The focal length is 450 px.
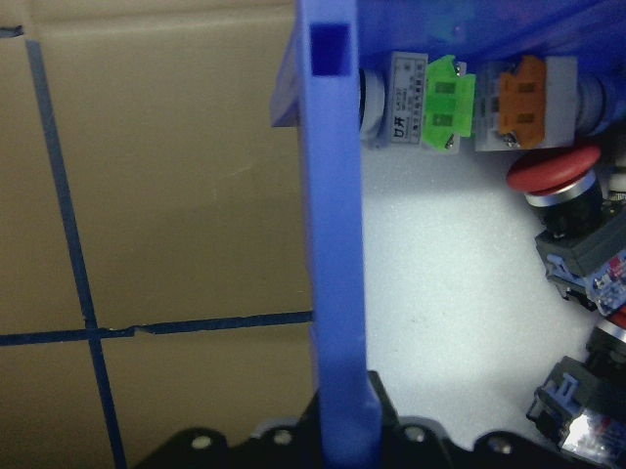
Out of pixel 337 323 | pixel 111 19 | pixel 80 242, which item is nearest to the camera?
pixel 337 323

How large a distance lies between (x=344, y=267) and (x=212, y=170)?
10.80 inches

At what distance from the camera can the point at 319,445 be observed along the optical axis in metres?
0.110

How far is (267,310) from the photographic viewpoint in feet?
1.246

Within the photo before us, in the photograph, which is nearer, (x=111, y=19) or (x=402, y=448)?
(x=402, y=448)

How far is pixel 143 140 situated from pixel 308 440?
11.61 inches

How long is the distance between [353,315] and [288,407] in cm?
33.0

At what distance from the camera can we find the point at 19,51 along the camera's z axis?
32.7 cm

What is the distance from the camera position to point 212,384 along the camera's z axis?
0.394 m

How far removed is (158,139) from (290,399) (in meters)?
0.245

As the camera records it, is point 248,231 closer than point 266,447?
No

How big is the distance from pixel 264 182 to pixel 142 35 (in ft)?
0.450

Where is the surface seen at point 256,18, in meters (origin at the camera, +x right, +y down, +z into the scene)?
(-0.044, -0.157, 0.328)

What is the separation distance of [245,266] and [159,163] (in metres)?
0.104

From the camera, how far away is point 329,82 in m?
0.090

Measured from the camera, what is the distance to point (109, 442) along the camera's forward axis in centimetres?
40.5

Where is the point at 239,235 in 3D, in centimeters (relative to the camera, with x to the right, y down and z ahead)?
(-6.3, 0.2, 36.4)

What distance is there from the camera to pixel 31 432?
0.400 metres

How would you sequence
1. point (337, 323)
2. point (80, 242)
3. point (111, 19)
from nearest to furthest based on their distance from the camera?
1. point (337, 323)
2. point (111, 19)
3. point (80, 242)

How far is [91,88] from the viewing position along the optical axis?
33.5cm

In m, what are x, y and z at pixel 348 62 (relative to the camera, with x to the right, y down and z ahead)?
(0.006, -0.035, 0.092)

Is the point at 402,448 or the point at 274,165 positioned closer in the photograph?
the point at 402,448

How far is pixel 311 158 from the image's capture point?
0.303ft
